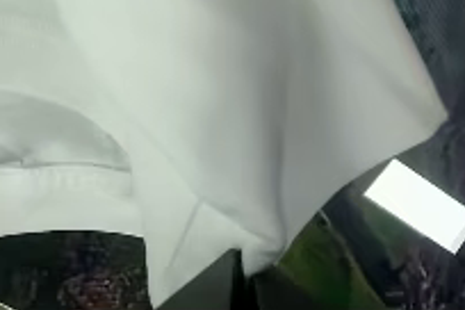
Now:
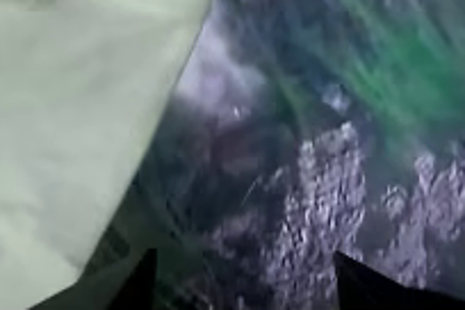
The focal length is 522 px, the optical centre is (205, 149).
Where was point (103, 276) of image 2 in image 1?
on the gripper
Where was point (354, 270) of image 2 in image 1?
on the gripper
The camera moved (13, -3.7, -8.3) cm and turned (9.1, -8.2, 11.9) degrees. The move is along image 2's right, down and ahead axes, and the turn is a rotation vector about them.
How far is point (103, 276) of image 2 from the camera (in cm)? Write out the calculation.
Match in image 1: it moves with the camera, so can't triangulate
Estimated depth ≈ 13.5 cm
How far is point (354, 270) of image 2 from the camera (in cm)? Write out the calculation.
Match in image 1: it moves with the camera, so can't triangulate
Estimated depth ≈ 14.4 cm
